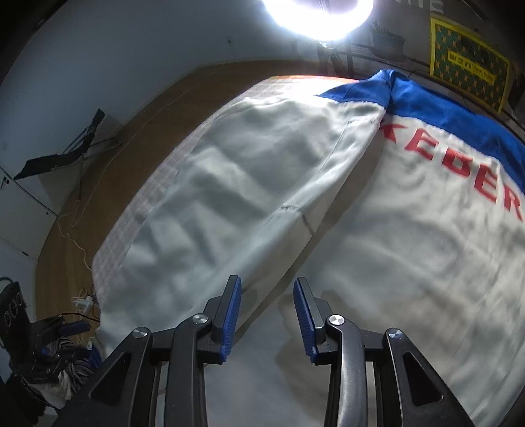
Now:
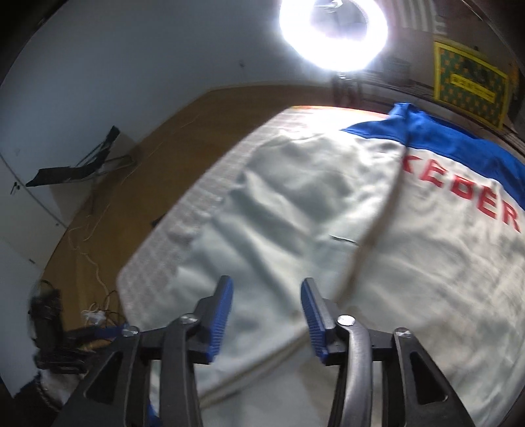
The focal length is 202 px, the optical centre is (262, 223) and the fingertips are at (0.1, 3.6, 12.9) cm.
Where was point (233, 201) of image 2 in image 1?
[185, 174]
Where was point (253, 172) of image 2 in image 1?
[210, 142]
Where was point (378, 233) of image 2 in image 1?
[344, 207]
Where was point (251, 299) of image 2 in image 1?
[193, 278]
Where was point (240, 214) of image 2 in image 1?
[190, 187]
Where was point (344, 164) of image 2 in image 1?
[311, 129]
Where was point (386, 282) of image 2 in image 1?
[354, 270]
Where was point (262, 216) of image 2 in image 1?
[211, 188]
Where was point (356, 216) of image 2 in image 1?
[314, 184]
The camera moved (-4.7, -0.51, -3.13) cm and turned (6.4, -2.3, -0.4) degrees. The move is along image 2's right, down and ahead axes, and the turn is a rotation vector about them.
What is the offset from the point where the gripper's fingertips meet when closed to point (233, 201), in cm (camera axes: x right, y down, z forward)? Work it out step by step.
Same point in image 1: (185, 174)
Lens distortion: too large to triangulate
Depth ~ 28.4 cm
Right of the camera = (x - centre x) * depth / focal length = (233 - 262) * 28.4 / 202 = -4.1 cm
Down from the camera = (y - centre y) * depth / focal length = (201 - 223) * 28.4 / 202 = -3.1 cm
Offset = (right, down, depth) - fingertips = (-4.1, -3.1, 28.4) - (0.1, 3.6, 12.9) = (-4.2, -6.7, 15.5) cm
Is that point where the fingertips would close? no
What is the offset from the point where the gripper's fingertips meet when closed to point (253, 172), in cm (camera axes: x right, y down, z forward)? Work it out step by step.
Same point in image 1: (210, 142)
Lens distortion: too large to triangulate
Depth ~ 29.7 cm
Right of the camera ~ -1.3 cm
Down from the camera ~ -7.7 cm
Offset = (right, down, depth) - fingertips = (-1.3, -7.7, 29.7) - (0.1, 3.6, 12.9) = (-1.4, -11.3, 16.8) cm
Is that point where the fingertips would close? no
